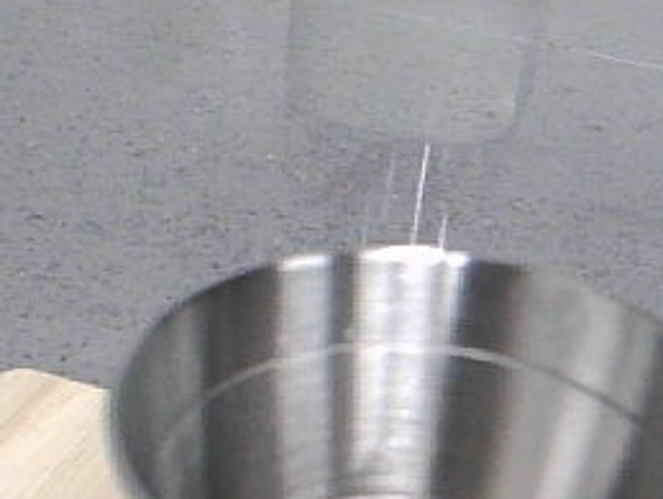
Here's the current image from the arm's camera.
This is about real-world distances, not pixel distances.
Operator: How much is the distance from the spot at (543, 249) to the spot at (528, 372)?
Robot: The distance is about 40.4 cm.
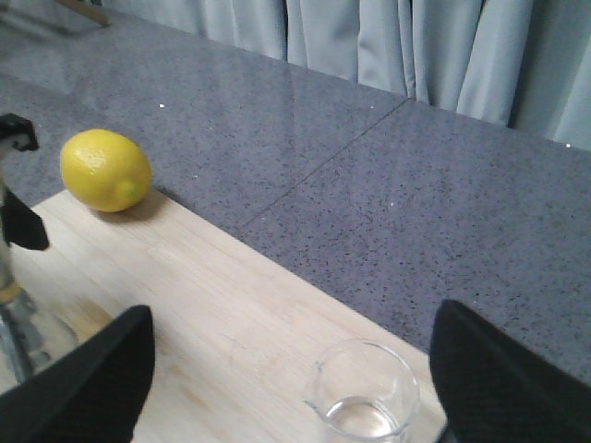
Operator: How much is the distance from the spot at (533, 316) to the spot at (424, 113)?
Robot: The distance is about 29.4 cm.
